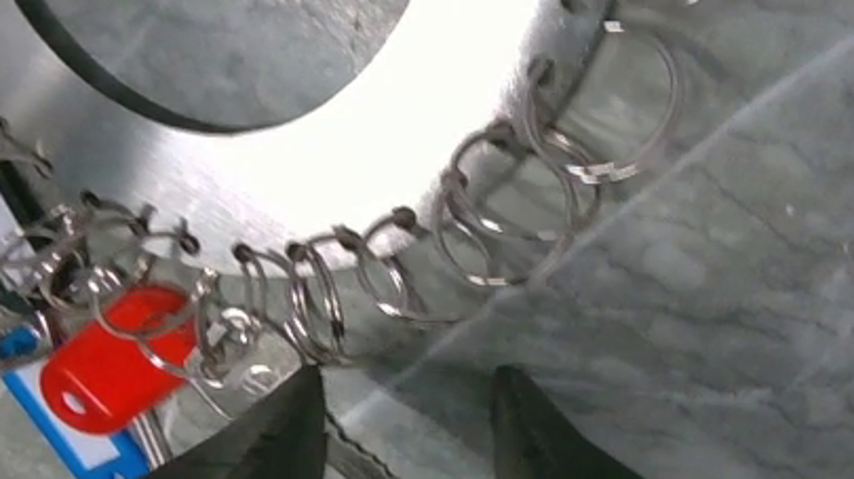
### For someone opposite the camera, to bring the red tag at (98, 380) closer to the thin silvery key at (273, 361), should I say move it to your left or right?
left

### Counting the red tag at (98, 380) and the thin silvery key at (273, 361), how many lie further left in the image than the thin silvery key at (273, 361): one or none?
one

